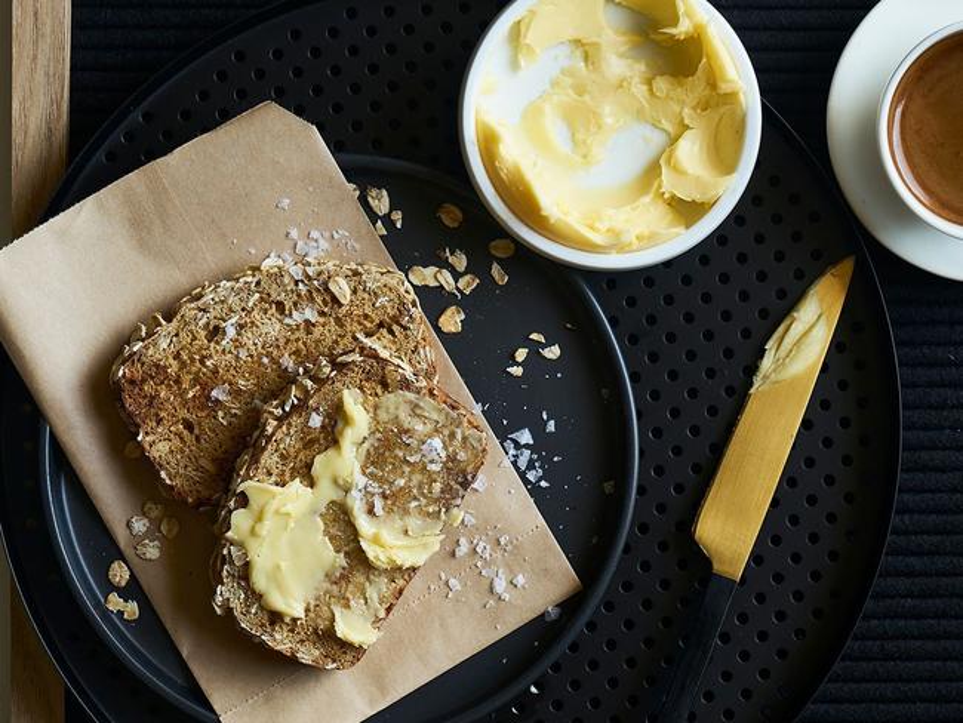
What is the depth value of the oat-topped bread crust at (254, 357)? 0.577 meters.
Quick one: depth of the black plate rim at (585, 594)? 0.589 meters.
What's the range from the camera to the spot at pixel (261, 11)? 0.595 meters.
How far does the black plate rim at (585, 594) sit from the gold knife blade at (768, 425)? 0.084 meters.
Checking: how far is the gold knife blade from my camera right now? 0.596 meters.
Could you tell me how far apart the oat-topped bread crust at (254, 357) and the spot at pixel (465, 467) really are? 0.078 meters.
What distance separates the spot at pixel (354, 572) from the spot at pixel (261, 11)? 0.192 meters.
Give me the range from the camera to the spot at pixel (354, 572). 0.570 meters.
